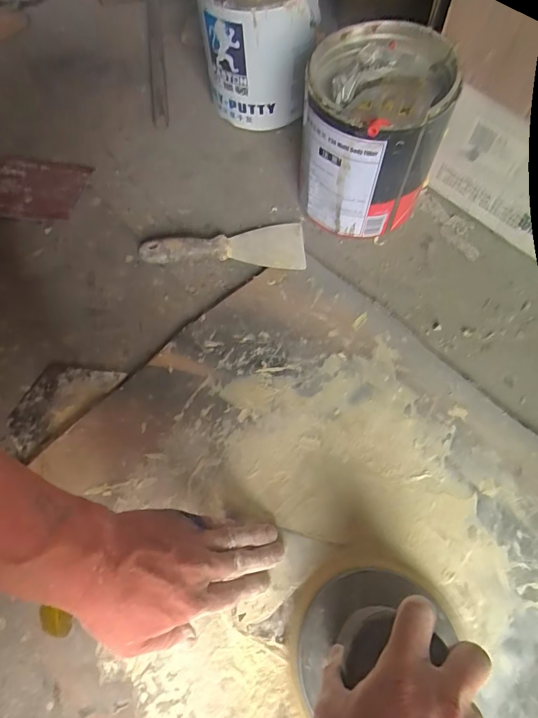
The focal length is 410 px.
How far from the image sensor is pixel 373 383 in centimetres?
43.1

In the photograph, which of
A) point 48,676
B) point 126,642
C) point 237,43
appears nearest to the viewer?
point 126,642

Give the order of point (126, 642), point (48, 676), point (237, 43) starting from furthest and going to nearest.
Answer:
point (237, 43) > point (48, 676) > point (126, 642)

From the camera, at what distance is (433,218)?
525 millimetres

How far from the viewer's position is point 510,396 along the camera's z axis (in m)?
0.431

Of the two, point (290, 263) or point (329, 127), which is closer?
point (329, 127)

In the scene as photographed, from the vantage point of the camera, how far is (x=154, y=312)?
0.482 m

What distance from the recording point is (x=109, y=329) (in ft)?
1.545

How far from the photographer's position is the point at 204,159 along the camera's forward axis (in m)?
0.591

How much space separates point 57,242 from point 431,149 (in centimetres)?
44.7

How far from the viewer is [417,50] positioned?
16.14 inches

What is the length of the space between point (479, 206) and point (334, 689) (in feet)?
1.684

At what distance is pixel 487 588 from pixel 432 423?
148 mm

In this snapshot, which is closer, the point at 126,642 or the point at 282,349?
the point at 126,642

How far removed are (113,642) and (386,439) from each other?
0.916ft

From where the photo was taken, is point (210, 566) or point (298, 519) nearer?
point (210, 566)

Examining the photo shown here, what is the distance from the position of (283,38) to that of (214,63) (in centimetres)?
9.4

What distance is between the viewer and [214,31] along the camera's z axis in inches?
19.26

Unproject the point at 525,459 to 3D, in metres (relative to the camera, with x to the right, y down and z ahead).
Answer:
(0.248, 0.097, 0.398)

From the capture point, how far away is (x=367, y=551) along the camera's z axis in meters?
0.367

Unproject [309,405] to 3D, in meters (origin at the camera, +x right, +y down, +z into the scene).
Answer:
(0.042, 0.047, 0.421)

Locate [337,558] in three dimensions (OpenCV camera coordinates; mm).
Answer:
(61, 178, 365)

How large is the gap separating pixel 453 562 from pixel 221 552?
0.205 metres
